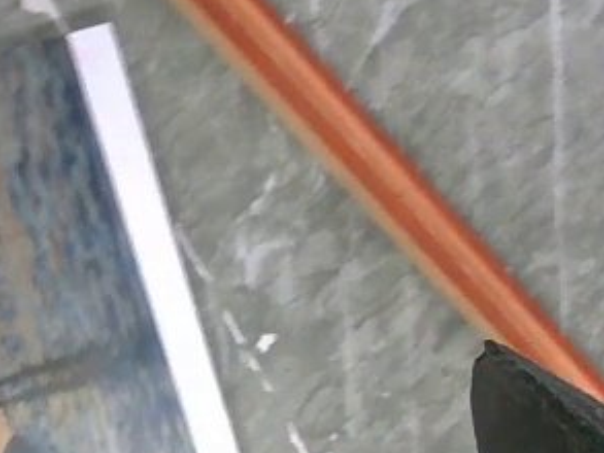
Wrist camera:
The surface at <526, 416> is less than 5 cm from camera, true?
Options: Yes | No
No
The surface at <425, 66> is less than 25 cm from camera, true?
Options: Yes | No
No
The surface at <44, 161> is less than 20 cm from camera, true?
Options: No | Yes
No
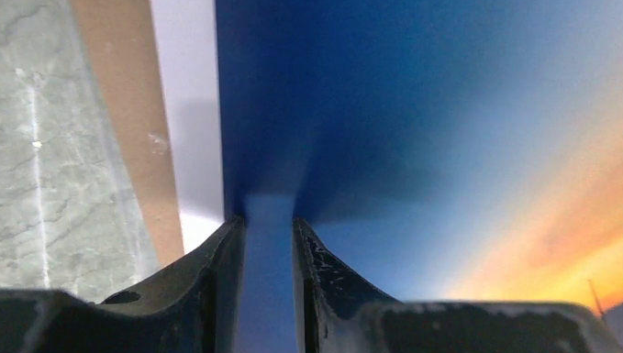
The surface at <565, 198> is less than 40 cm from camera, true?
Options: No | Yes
Yes
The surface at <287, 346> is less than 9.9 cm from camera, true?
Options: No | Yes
No
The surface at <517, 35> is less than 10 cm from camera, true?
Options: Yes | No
No
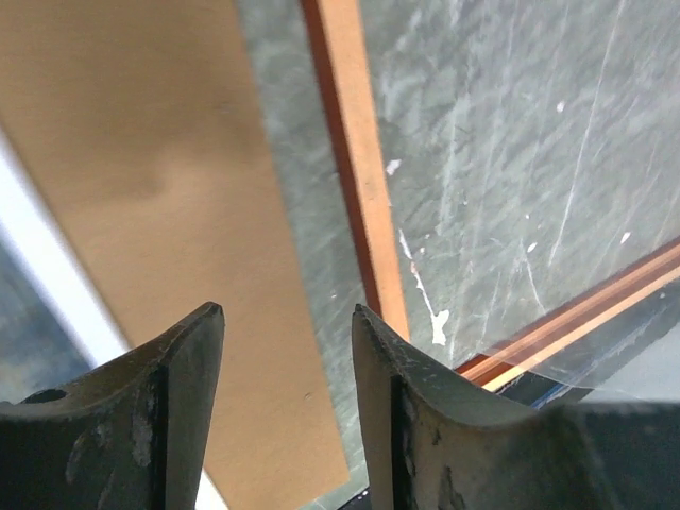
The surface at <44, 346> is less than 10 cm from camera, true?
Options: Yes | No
No
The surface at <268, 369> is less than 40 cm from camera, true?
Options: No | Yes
Yes
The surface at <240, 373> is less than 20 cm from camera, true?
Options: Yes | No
No
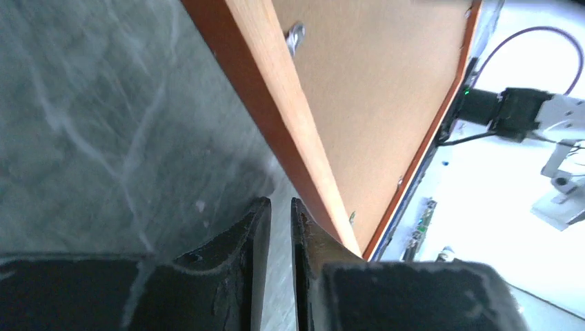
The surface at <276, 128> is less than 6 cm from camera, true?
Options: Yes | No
No
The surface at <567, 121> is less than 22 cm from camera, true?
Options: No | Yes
No
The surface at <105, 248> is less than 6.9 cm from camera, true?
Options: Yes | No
No
